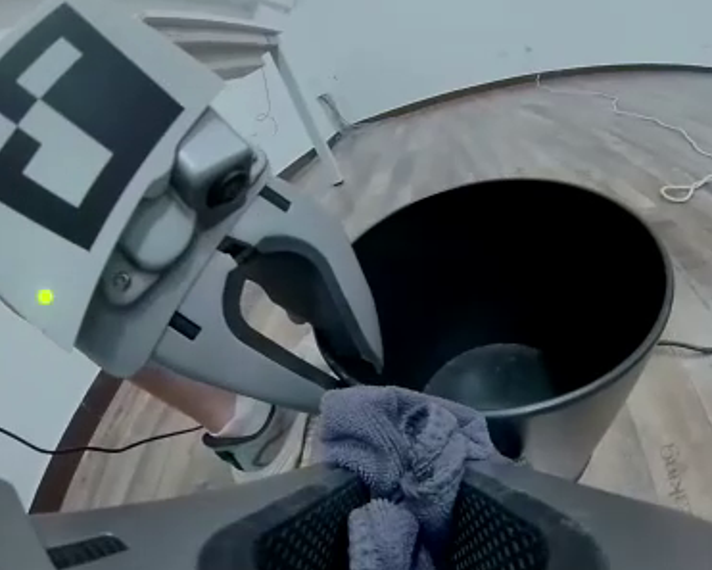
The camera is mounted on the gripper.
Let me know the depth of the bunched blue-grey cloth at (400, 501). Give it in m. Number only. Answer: 0.080
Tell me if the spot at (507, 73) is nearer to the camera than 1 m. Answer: No.
